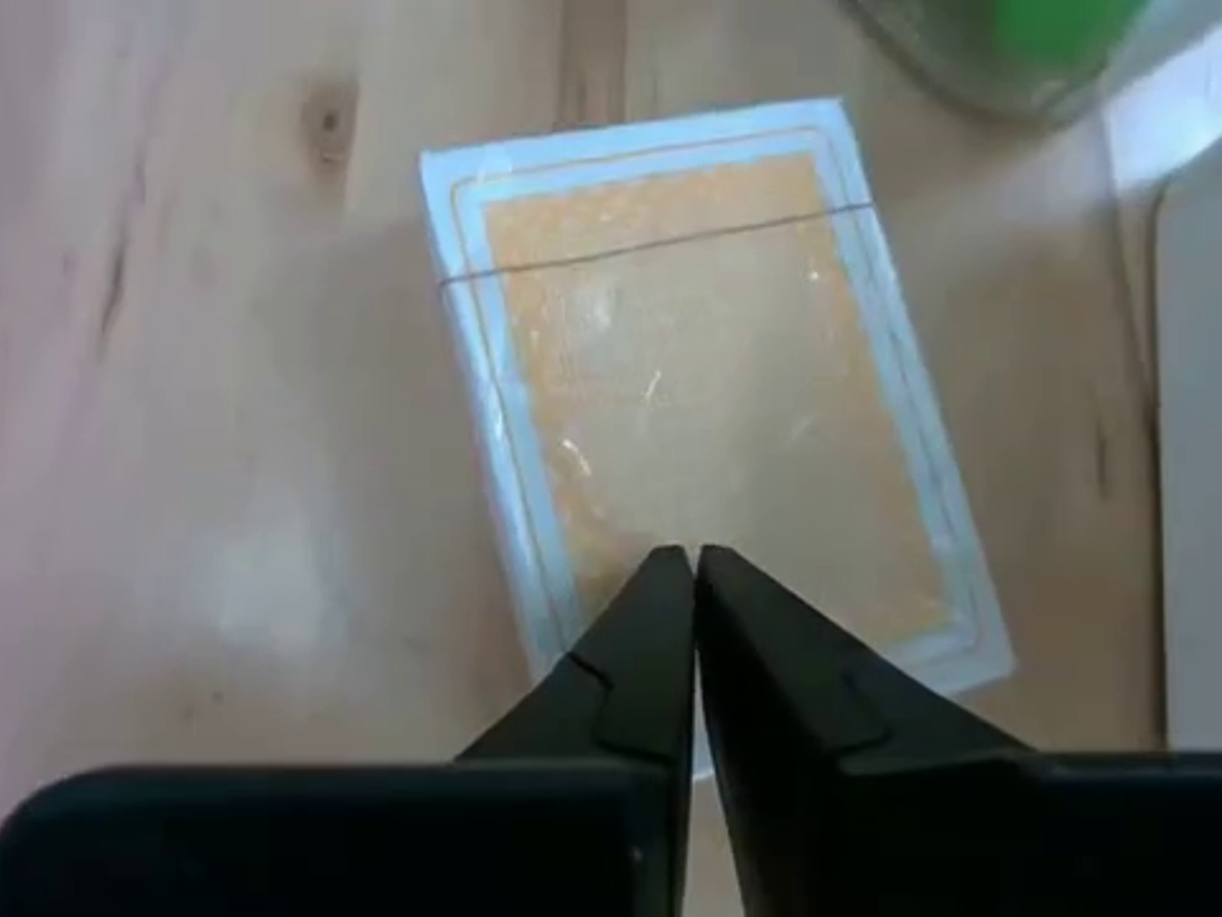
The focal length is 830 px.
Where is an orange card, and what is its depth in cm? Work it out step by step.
Location: (696, 383)
Edge pixels: (486, 470), (925, 371)
Apparent span = sqrt((925 - 486)^2 + (470 - 371)^2) = 450 px
Real span ≈ 6.6 cm
Depth = focal length * real span / apparent span = 830 * 6.6 / 450 = 12.2 cm
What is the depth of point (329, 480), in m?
0.125
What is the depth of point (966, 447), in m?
0.145
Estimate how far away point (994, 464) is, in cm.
14.5
